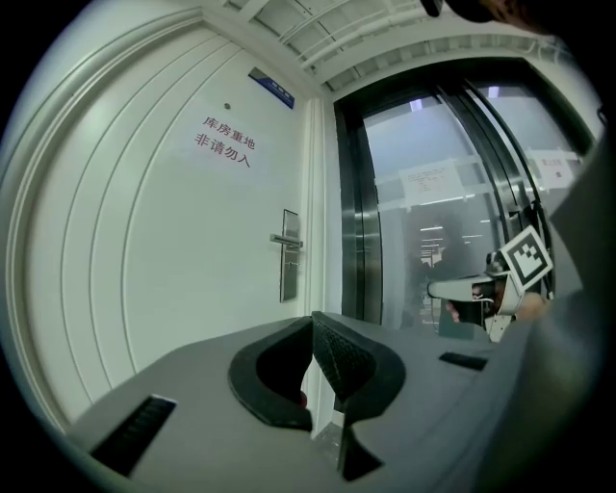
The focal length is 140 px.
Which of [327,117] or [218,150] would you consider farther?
[327,117]

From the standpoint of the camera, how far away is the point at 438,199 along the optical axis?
1.975 ft

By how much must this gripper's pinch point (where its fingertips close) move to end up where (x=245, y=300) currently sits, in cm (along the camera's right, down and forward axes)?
(-19.2, 10.7, 27.0)

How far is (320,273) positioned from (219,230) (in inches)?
15.46

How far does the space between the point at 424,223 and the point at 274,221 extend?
29.25 inches

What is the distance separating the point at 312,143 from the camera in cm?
65.6

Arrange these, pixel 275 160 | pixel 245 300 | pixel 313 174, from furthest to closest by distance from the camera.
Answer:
pixel 313 174 → pixel 275 160 → pixel 245 300

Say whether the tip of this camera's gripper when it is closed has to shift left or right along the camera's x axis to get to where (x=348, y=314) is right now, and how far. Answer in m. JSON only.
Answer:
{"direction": "right", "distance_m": 0.193}

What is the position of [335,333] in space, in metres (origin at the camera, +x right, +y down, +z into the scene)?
(0.015, 0.054, 0.079)

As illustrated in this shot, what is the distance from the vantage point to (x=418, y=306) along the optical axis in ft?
1.997

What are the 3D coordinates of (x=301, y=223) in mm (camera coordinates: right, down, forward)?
(-35, -86, 581)

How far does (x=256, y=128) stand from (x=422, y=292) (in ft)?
3.422

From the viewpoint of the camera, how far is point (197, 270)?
0.960ft

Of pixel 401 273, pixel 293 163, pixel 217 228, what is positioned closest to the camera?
pixel 217 228

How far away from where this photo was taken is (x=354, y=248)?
74.9 cm

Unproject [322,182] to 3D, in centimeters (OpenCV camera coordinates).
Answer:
(6.0, -29.7, 65.3)

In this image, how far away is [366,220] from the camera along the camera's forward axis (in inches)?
33.57

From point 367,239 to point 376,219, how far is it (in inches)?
5.30

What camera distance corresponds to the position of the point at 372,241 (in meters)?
0.813

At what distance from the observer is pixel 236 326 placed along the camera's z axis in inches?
13.56

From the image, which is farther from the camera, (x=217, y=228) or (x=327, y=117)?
(x=327, y=117)

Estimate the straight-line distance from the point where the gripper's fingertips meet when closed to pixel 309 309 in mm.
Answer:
459

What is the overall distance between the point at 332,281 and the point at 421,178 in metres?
0.763

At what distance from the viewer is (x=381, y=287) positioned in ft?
2.419

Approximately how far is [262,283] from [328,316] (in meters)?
0.372

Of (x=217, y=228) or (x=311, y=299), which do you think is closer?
(x=217, y=228)

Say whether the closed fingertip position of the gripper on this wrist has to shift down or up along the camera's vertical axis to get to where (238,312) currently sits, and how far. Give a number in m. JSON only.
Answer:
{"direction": "down", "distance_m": 0.134}
